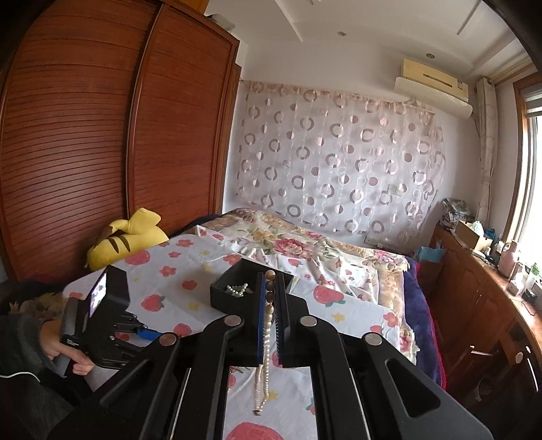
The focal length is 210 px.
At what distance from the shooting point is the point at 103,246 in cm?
58.9

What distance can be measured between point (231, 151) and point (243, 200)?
2.047 feet

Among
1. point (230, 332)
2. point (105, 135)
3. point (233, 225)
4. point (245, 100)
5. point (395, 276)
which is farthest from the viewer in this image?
point (245, 100)

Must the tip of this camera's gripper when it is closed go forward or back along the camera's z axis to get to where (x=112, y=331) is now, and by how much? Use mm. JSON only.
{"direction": "forward", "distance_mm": 36}

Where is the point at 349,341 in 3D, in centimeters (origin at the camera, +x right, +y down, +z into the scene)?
(3.1, 4.5, 7.0)

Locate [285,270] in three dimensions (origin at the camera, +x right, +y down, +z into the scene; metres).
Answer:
(0.076, 0.214, 1.033)

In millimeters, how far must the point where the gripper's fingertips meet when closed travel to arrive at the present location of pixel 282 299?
35

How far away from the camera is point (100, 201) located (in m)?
0.717

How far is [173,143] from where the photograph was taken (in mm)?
1016

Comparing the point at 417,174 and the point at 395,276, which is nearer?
the point at 395,276

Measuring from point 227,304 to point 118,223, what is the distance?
625 millimetres

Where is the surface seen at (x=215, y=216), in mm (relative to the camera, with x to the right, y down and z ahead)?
(-410, -92, 1522)

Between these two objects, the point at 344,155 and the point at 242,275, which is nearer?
the point at 242,275

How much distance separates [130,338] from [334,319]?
40.2 centimetres

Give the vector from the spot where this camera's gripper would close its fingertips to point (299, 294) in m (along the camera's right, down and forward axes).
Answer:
(0.068, 0.119, 0.337)

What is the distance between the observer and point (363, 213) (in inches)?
79.20

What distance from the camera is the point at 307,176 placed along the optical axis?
7.015ft

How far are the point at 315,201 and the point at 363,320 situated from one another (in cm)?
186.9

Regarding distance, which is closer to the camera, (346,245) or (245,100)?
(346,245)

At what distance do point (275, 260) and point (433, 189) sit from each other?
1780 millimetres

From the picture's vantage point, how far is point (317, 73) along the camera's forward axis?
68.73 inches

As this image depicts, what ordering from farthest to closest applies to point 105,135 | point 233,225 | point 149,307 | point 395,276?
point 233,225
point 395,276
point 105,135
point 149,307

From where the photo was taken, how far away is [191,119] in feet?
3.512

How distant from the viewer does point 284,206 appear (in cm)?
233.9

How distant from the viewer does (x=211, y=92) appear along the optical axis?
111.3cm

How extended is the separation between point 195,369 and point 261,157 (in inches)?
93.23

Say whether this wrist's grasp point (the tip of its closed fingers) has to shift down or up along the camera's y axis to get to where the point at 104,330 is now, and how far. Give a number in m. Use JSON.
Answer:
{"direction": "down", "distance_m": 0.077}
